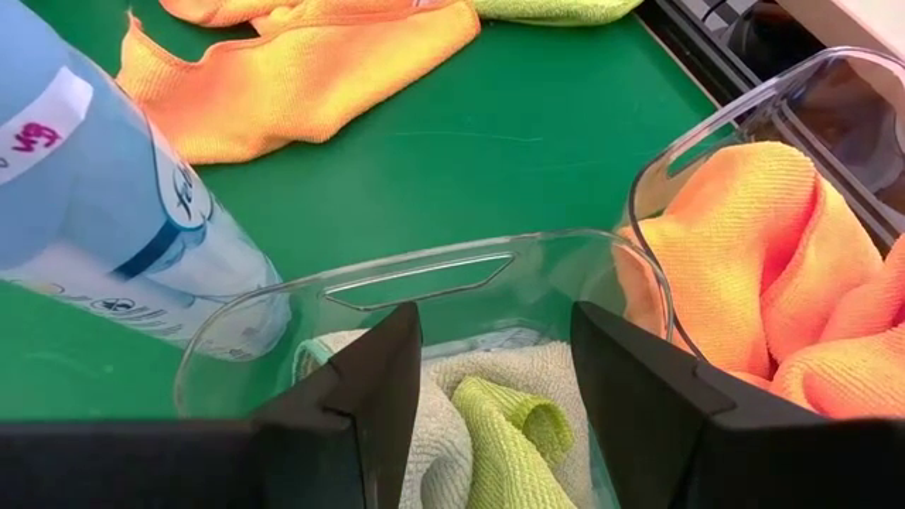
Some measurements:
Operator: If horizontal pixel positions are counted from the image's right edge, is the light-blue bottle at <123, 242>'s value smaller or larger than the gripper's?
Robot: larger
Operator: Suppose you trimmed away the right half of the picture. Would most of the orange microfiber towel at <275, 89> remain?
Robot: yes
